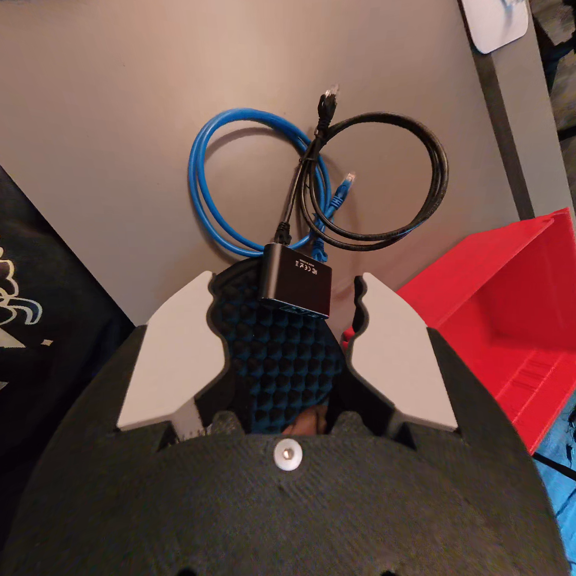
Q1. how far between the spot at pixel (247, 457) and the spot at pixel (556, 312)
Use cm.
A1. Roughly 46.3 centimeters.

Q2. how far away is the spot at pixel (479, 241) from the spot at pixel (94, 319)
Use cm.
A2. Roughly 43.9 centimeters.

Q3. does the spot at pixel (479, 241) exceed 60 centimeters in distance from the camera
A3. No.

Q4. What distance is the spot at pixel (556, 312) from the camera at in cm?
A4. Roughly 32.6 centimeters.

